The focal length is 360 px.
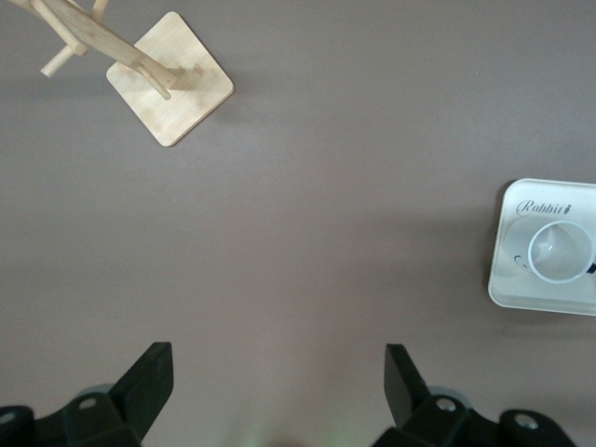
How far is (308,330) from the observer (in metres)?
0.659

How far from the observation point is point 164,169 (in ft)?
2.072

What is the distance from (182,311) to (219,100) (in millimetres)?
384

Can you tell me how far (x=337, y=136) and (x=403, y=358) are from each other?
1.679 feet

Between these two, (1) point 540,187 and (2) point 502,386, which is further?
(2) point 502,386

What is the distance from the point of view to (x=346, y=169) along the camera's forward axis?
2.009 ft

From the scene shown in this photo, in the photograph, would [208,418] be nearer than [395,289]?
No

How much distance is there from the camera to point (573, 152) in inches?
23.05

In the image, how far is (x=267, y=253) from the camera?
0.643m

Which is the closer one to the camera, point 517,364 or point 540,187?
point 540,187

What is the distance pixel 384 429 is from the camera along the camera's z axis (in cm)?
68.0

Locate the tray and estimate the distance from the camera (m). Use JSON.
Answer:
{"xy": [512, 280], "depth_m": 0.617}

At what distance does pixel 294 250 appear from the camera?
0.639m

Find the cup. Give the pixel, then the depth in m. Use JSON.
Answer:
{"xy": [561, 254], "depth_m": 0.568}

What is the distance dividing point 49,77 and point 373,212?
60.8 cm

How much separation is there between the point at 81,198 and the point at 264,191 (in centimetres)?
33.4

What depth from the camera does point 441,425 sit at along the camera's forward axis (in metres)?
0.096

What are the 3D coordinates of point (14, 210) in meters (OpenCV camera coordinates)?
(-0.528, -0.031, 0.660)

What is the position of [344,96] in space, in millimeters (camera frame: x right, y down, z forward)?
(71, -217, 595)
